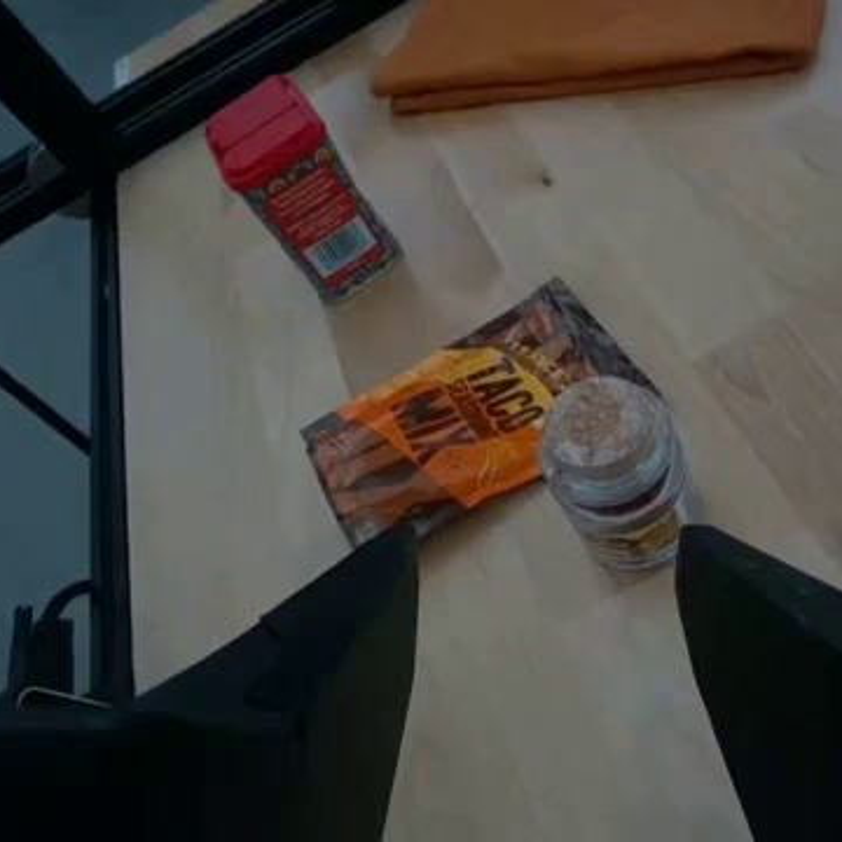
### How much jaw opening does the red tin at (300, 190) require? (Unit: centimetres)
4.2 cm wide.

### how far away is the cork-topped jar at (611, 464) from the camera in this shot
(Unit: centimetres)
Approximately 20.4 cm.

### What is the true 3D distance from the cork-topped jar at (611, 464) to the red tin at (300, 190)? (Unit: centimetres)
That's roughly 19.7 cm.

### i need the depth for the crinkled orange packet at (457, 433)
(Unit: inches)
Depth: 11.2 in.

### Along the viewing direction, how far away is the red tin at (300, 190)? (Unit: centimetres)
Roughly 32.3 cm from the viewpoint.

